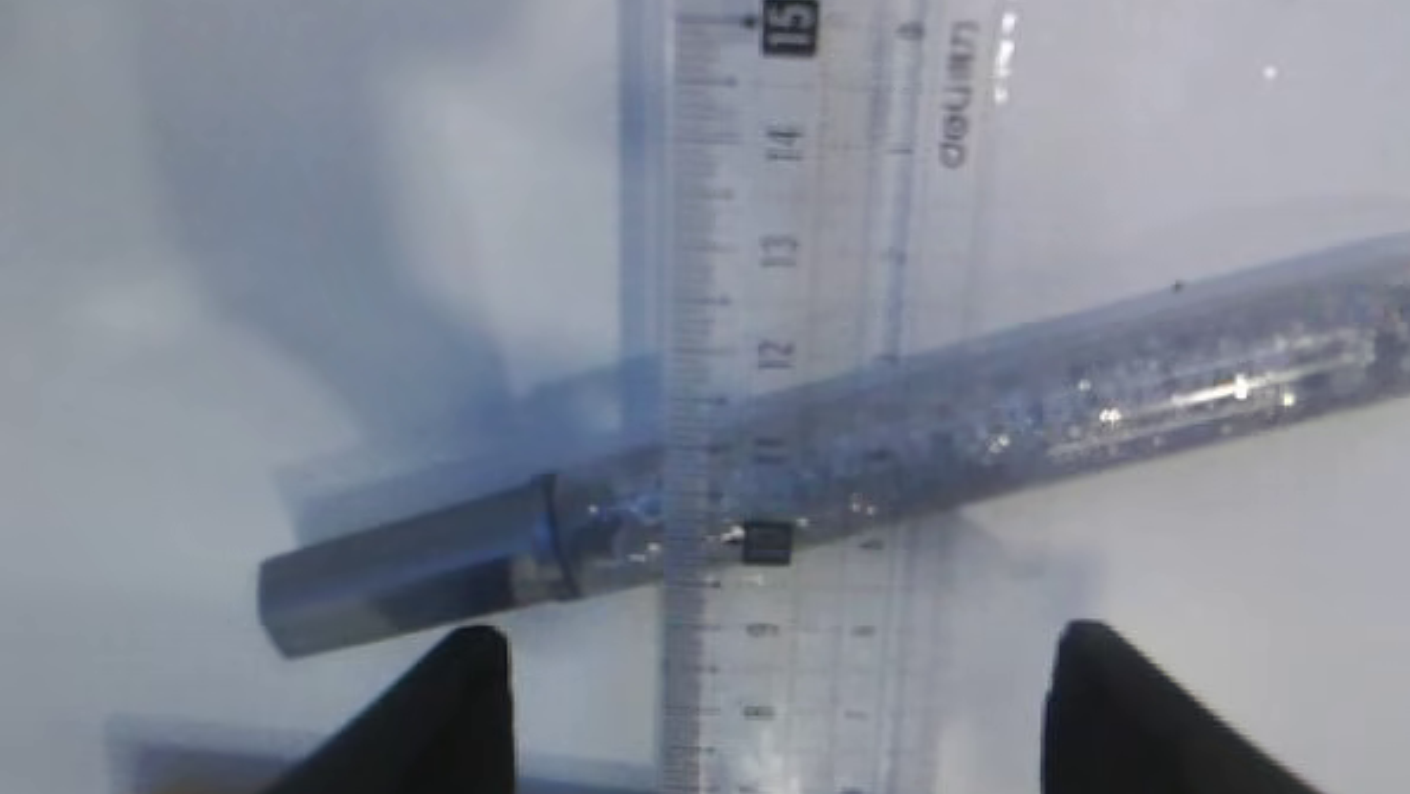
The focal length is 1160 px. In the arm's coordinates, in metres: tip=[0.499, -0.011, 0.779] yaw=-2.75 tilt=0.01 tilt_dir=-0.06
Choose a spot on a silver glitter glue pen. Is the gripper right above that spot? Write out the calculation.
Silver glitter glue pen: at (1361, 323)
Where the gripper would land: (781, 634)
Gap right in the picture ~ 0.058 m
Gap up in the picture ~ 0.038 m
Picture right, in the arm's axes = (cos(yaw), sin(yaw)) = (cos(-2.75), sin(-2.75)) = (-0.924, -0.382)
Picture up, in the arm's axes = (-sin(yaw), cos(yaw)) = (0.382, -0.924)
Move = gap right * picture right + gap up * picture up = 0.058 * (-0.924, -0.382) + 0.038 * (0.382, -0.924) = (-0.039, -0.057) m
Goal = tip + move = (0.499, -0.011) + (-0.039, -0.057) = (0.460, -0.068) m
Length of the move = sqrt((-0.039)**2 + (-0.057)**2) = 0.069 m
Lined up (within 0.02 m)? 0.069 >= 0.02, so no
